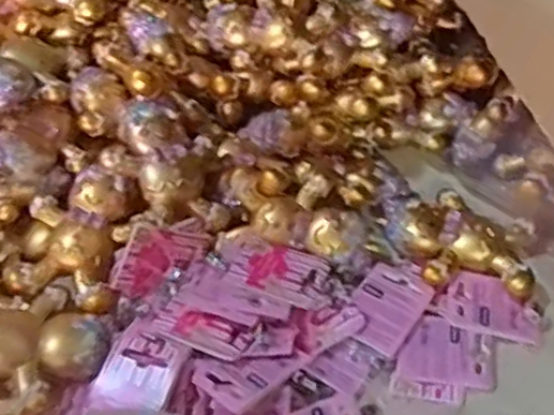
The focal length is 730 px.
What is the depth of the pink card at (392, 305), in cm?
49.7
